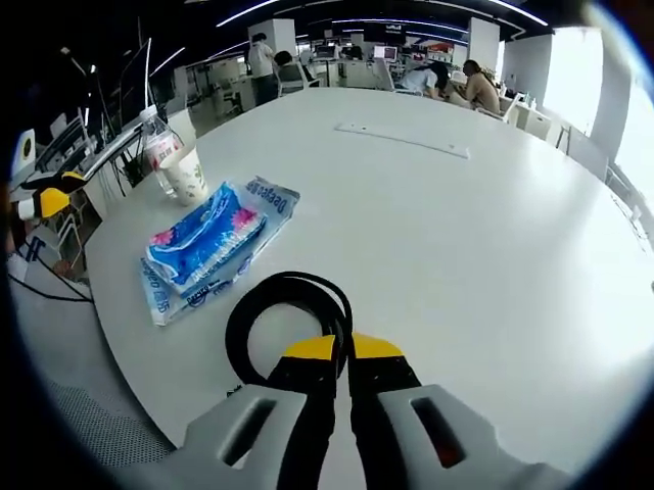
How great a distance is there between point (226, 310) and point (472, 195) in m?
0.342

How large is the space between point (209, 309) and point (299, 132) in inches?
16.26

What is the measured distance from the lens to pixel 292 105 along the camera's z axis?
2.131 feet

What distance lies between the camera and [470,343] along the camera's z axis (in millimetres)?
139

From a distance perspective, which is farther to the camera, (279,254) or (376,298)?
(279,254)

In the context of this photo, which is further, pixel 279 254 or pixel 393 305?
pixel 279 254

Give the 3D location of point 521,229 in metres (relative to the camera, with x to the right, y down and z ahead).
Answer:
(0.259, -0.013, 0.220)

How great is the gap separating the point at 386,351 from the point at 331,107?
0.684 m

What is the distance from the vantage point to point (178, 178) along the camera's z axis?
23.9cm

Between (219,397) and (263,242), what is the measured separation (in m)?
0.156

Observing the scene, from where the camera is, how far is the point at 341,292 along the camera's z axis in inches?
6.72

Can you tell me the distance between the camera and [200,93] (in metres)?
3.396

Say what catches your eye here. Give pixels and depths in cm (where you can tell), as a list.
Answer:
- cup [187, 174]: 24.7 cm
- cable [289, 316]
- pack [209, 240]: 20.2 cm
- table [491, 235]: 21.6 cm
- pale strip [407, 139]: 39.6 cm
- wrapper [271, 199]: 24.4 cm

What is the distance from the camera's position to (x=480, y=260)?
0.635 feet

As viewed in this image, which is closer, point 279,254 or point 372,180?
point 279,254

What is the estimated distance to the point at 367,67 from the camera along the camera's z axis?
12.920 feet

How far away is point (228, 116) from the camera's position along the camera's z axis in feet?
11.255

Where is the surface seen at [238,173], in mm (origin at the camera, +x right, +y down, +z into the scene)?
(-170, -113, 336)
